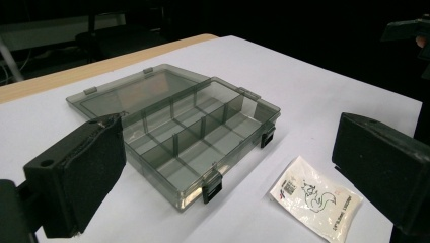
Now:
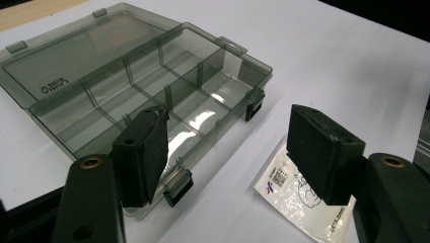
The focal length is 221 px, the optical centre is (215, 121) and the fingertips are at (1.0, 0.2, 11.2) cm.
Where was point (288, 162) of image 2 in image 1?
[296, 177]
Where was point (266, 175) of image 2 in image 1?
[279, 185]
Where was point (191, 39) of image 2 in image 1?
[217, 89]
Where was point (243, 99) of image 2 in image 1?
[259, 129]
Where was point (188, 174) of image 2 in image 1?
[219, 177]
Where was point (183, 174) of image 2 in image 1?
[216, 175]
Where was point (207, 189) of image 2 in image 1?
[232, 195]
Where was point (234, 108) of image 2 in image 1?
[253, 133]
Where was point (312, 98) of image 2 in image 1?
[314, 135]
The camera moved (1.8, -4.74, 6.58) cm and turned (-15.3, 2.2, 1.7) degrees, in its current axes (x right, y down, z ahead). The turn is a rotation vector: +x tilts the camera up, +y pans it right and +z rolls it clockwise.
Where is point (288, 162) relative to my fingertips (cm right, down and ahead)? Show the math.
Match in image 1: (296, 177)
Lens distortion: small
Without the rotation = (296, 177) rotated by (15.3, -2.2, -1.7) degrees = (285, 114)
Shift in y = 114 − 162 = -48 px
Pixels from centre = 114 − 121 = -7 px
Depth = (focal length × move down − pixels from centre × move ahead) ÷ shift = (221 × (-4.74) − (-7) × 6.58) ÷ (-48) = (-1047.54 − (-46.06)) ÷ (-48) = -1001.48 ÷ (-48) = 20.9 cm
Right of the camera = (x − centre x) × depth ÷ focal length = (288 − 215) × 20.9 ÷ 221 = 6.9 cm
Down from the camera = (y − centre y) × depth ÷ focal length = (162 − 121) × 20.9 ÷ 221 = 3.9 cm
From the fingertips = (right, down, depth) − fingertips = (6.9, 3.9, 20.9) − (1.0, 0.2, 11.2) = (5.9, 3.7, 9.7) cm
Between the fingers? no
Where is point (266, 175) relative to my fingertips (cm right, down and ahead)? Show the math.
Match in image 1: (279, 185)
Lens distortion: small
Without the rotation = (279, 185) rotated by (15.3, -2.2, -1.7) degrees = (269, 122)
Shift in y = 122 − 175 = -53 px
Pixels from centre = 122 − 121 = 1 px
Depth = (focal length × move down − pixels from centre × move ahead) ÷ shift = (221 × (-4.74) − 1 × 6.58) ÷ (-53) = (-1047.54 − 6.58) ÷ (-53) = -1054.12 ÷ (-53) = 19.9 cm
Right of the camera = (x − centre x) × depth ÷ focal length = (266 − 215) × 19.9 ÷ 221 = 4.6 cm
Down from the camera = (y − centre y) × depth ÷ focal length = (175 − 121) × 19.9 ÷ 221 = 4.9 cm
From the fingertips = (right, down, depth) − fingertips = (4.6, 4.9, 19.9) − (1.0, 0.2, 11.2) = (3.6, 4.7, 8.7) cm
Between the fingers? no
